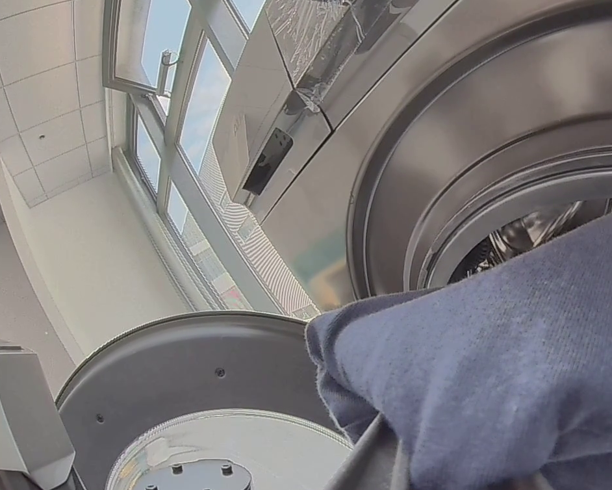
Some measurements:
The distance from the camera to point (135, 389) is 296 millimetres.
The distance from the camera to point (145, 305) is 3853 millimetres.
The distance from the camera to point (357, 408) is 92 millimetres.
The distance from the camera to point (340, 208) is 274 millimetres.
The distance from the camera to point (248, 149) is 321 millimetres.
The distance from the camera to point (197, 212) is 2837 millimetres.
